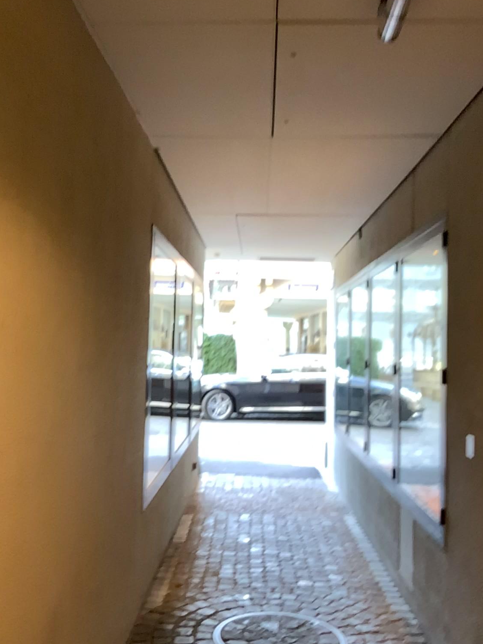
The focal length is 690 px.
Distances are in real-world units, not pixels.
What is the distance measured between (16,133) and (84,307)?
867mm

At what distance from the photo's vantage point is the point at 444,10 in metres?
2.23

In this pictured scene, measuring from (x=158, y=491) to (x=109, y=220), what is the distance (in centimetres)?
239

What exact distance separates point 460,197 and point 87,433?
1898mm

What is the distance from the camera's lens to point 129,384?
341 centimetres

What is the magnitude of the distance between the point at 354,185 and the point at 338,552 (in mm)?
2562

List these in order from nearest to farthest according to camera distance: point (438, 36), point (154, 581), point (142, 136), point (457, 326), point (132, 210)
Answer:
point (438, 36)
point (457, 326)
point (132, 210)
point (142, 136)
point (154, 581)

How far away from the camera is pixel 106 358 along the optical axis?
9.45 feet

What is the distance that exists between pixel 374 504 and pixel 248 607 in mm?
1396

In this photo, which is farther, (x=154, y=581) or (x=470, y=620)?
(x=154, y=581)

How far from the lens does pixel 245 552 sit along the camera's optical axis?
4.79m

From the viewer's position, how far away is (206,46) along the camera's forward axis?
2.52 meters

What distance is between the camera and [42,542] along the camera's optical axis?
2.06 meters

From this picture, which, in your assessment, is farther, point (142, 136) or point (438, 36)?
point (142, 136)

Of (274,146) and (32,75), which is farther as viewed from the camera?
(274,146)

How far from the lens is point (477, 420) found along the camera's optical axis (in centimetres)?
283

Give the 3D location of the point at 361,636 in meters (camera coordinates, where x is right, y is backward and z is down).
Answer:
(0.61, -3.59, 1.61)

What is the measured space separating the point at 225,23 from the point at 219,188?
8.65ft

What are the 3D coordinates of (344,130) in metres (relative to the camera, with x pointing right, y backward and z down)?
(0.52, -3.48, -0.97)

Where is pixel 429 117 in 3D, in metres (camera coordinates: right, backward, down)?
(0.87, -3.24, -0.96)

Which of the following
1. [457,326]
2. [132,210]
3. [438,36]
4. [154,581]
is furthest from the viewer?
[154,581]

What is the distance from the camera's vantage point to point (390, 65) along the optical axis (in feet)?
8.76

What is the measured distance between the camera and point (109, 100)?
110 inches
